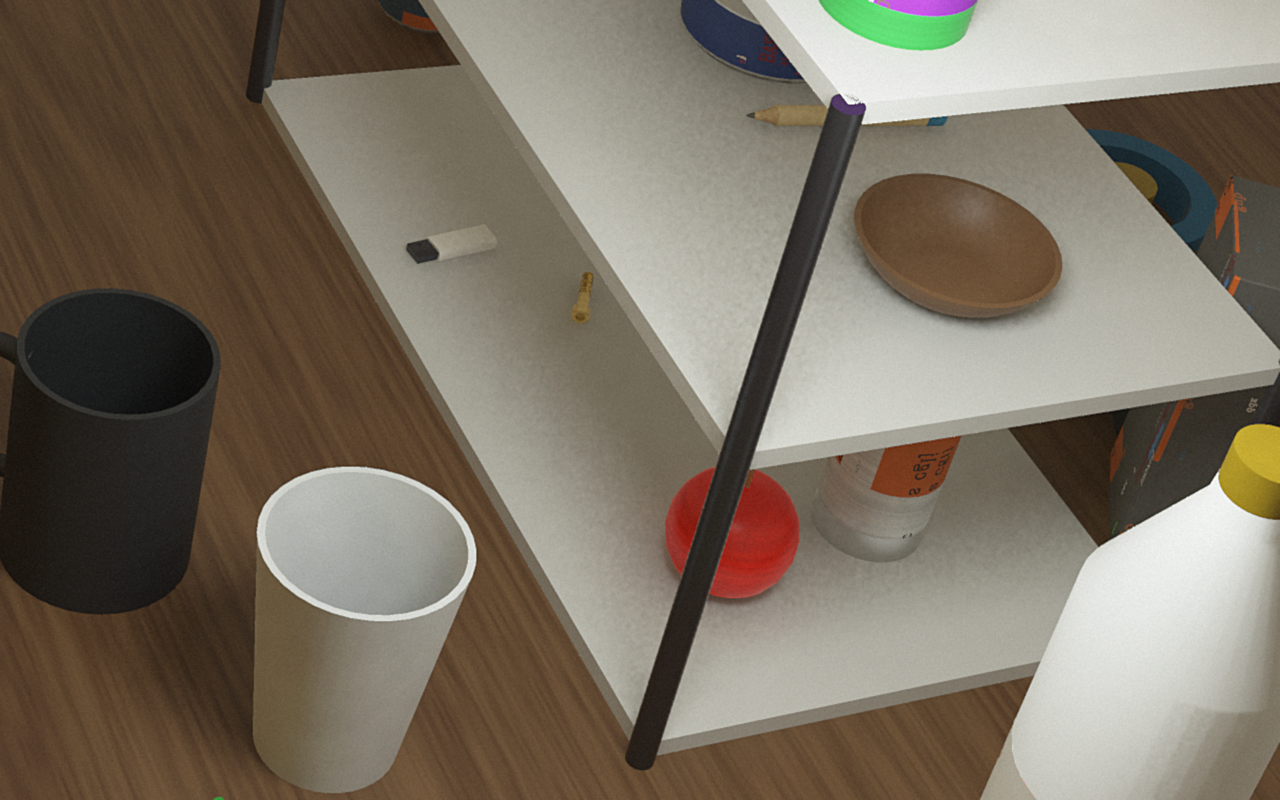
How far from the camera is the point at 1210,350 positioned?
1.22m

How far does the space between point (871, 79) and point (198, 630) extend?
0.40m

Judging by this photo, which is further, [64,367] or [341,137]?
[341,137]

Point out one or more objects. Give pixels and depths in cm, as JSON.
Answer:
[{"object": "bowl", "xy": [956, 245], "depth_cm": 123.2}, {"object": "cup", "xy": [340, 660], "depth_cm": 109.5}]

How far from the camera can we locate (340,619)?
3.535 ft

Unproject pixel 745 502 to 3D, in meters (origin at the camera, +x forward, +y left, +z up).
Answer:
(1.252, -0.046, -0.045)

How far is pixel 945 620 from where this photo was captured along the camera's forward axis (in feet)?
4.28

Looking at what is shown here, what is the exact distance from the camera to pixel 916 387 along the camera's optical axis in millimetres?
1156

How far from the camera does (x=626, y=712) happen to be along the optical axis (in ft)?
3.99

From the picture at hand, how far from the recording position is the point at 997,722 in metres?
1.27

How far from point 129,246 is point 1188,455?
0.52 m

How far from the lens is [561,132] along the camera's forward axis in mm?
1239

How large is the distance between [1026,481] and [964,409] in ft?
0.82

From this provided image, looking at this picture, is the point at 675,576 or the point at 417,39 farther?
the point at 417,39

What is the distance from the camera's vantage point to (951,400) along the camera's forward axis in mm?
1154

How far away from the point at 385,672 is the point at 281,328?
0.31 m

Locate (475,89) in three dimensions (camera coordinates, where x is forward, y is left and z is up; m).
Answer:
(1.548, 0.090, 0.169)

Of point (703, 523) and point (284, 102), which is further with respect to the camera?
point (284, 102)
